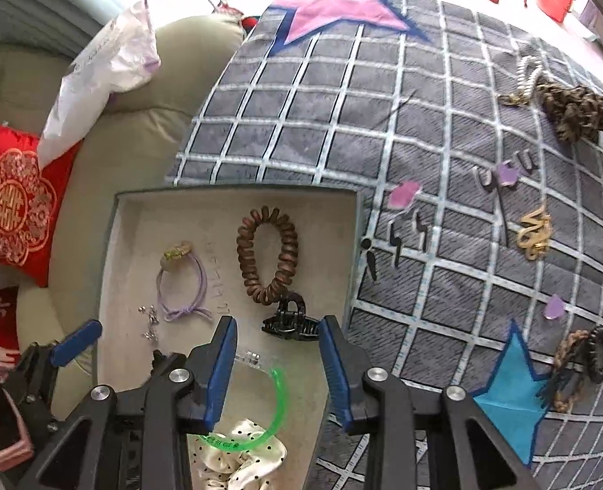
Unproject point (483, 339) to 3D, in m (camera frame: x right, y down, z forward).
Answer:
(0.118, 0.058, 0.136)

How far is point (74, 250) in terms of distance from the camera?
1.329ft

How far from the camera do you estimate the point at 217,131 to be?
0.218 meters

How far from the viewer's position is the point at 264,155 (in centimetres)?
19.9

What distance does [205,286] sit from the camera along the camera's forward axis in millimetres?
189

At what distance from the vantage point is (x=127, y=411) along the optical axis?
56mm

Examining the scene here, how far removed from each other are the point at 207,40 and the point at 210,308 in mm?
443

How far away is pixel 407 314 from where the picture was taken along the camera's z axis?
15.3cm

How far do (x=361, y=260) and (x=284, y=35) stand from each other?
9.71 inches

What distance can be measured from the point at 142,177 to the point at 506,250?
1.534 feet

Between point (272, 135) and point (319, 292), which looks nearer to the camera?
point (319, 292)

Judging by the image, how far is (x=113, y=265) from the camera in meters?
0.201

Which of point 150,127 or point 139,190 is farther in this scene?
point 150,127

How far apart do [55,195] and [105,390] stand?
69.3cm

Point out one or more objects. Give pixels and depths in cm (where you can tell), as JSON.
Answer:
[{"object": "brown spiral hair tie", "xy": [268, 261]}, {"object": "leopard-print scrunchie", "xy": [582, 112]}, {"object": "cream polka-dot scrunchie", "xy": [239, 471], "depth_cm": 11.8}, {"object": "grey grid-patterned cloth", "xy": [327, 131], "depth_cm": 18.9}]

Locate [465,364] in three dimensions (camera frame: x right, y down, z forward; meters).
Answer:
(0.106, 0.073, 0.137)

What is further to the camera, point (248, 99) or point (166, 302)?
point (248, 99)

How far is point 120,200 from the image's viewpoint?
0.201m
